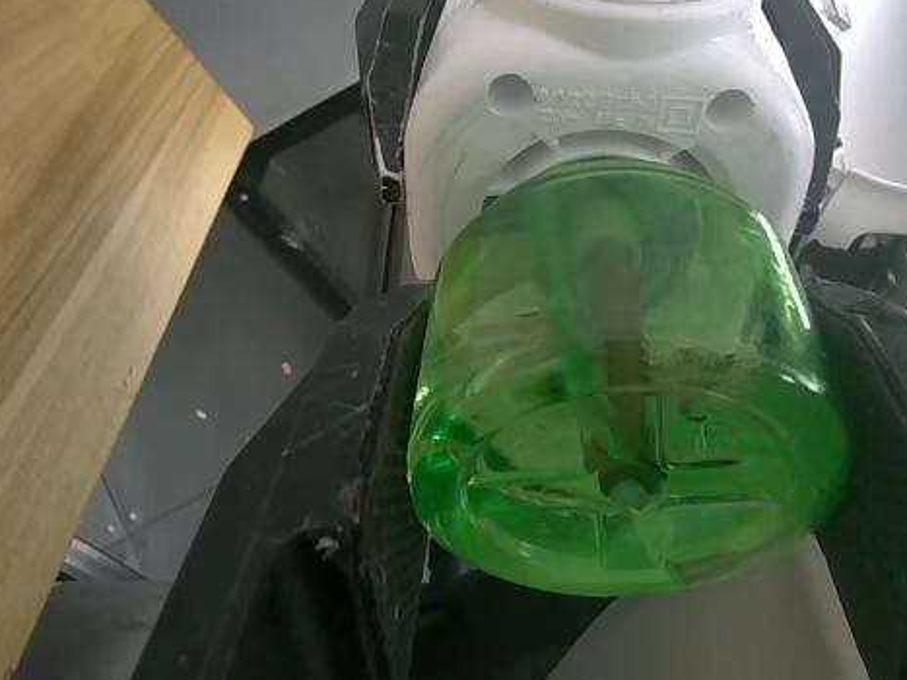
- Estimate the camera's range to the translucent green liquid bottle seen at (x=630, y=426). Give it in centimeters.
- 6.8 centimeters
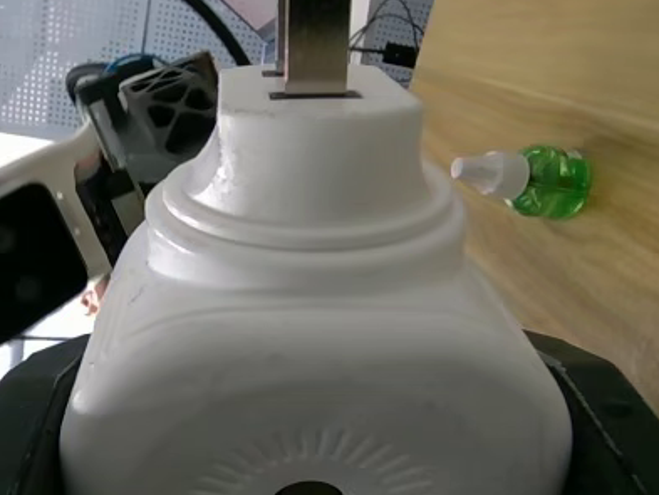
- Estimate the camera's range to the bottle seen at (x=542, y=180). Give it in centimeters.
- 40.9 centimeters
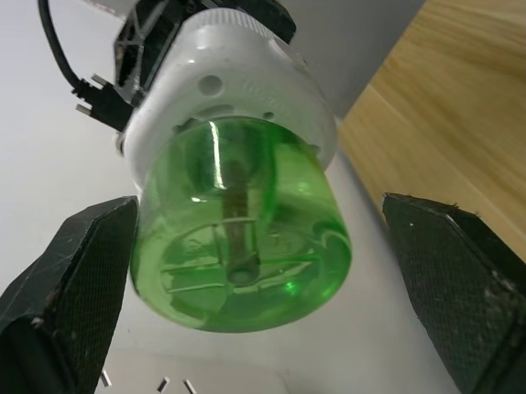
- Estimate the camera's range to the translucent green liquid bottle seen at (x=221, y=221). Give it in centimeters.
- 7.9 centimeters
